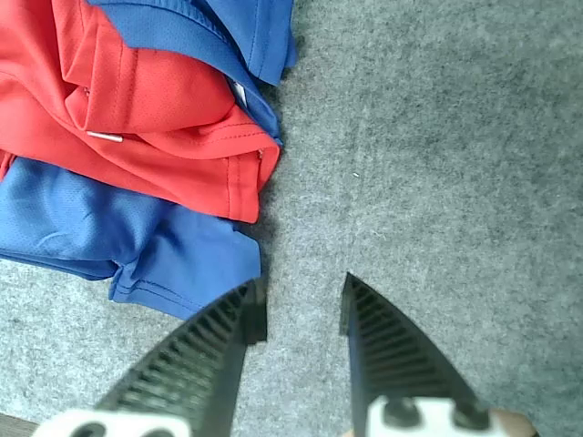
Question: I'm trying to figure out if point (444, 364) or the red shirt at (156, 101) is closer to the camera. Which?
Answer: Point (444, 364) sits closer.

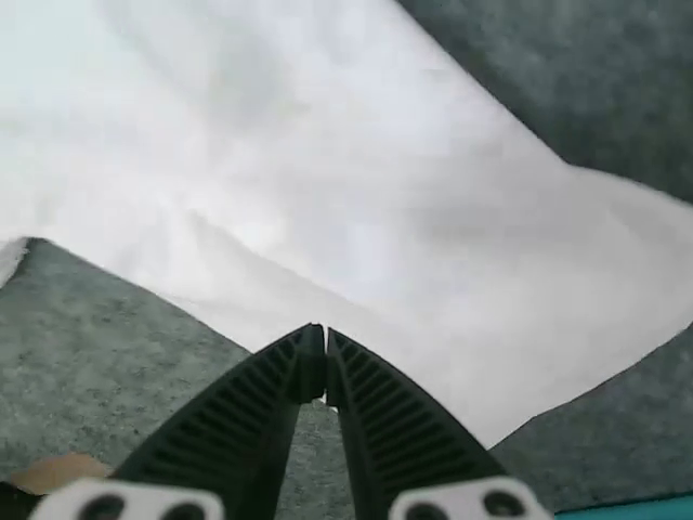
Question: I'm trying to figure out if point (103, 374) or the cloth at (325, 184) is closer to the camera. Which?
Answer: The cloth at (325, 184) sits closer.

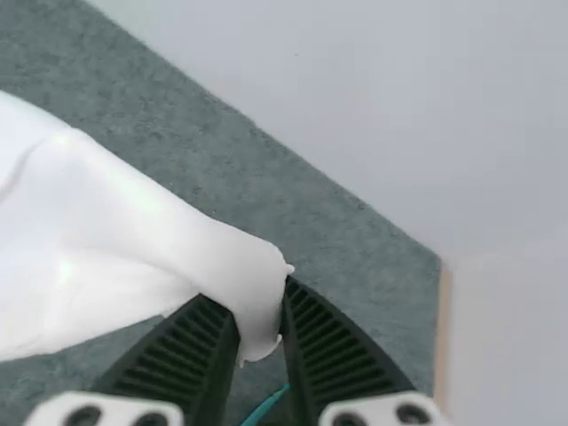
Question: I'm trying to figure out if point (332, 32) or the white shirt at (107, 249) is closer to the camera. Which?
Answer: The white shirt at (107, 249) sits closer.

